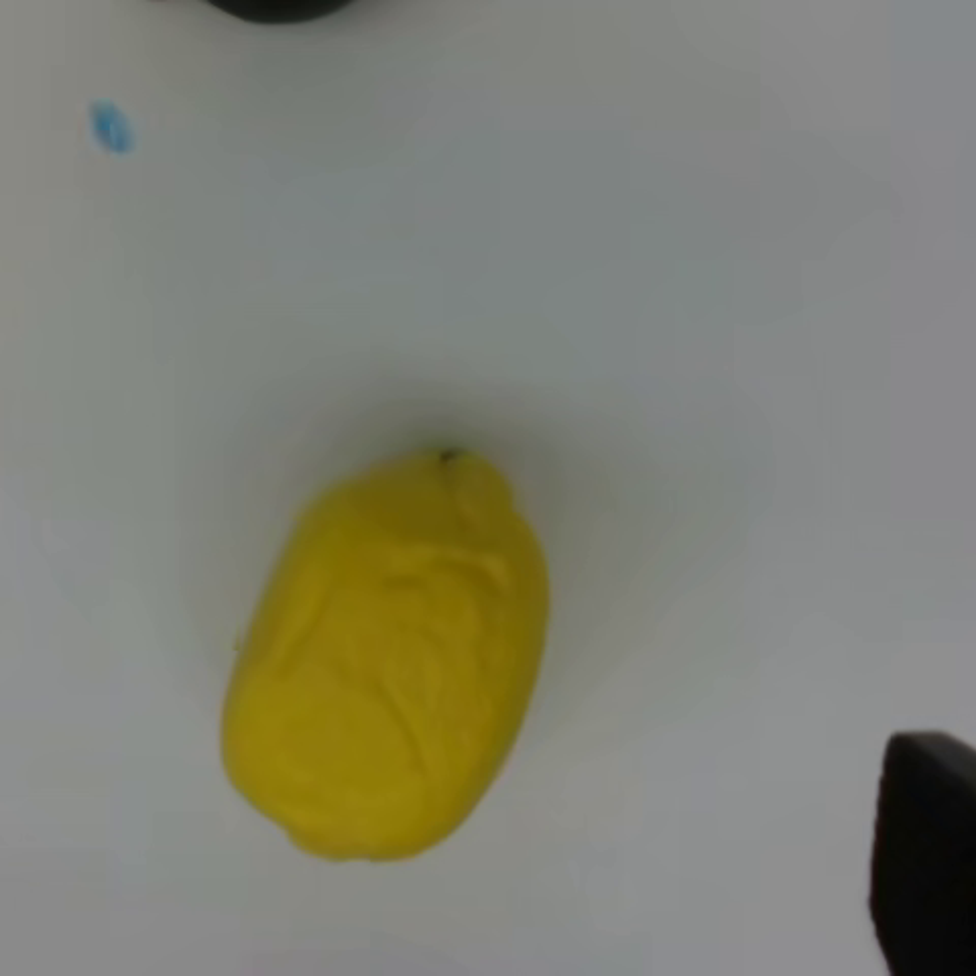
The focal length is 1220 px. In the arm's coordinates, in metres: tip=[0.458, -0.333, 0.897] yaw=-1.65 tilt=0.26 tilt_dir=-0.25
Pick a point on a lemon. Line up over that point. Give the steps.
Lemon: pixel (389, 651)
Going straight down, the gripper lands at: (365, 572)
Offset right in the picture ≈ 0.004 m
Offset up in the picture ≈ -0.015 m
Picture right, in the arm's axes = (cos(yaw), sin(yaw)) = (cos(-1.65), sin(-1.65)) = (-0.079, -0.997)
Picture up, in the arm's axes = (-sin(yaw), cos(yaw)) = (0.997, -0.079)
Move = offset right × picture right + offset up × picture up = 0.004 × (-0.079, -0.997) + (-0.015) × (0.997, -0.079) = (-0.015, -0.003) m
Goal = tip + move = (0.458, -0.333) + (-0.015, -0.003) = (0.443, -0.336) m
Distance to move = √((-0.015)² + (-0.003)²) = 0.015 m
Lined up before moving (within 0.02 m)? 0.015 < 0.02, so yes
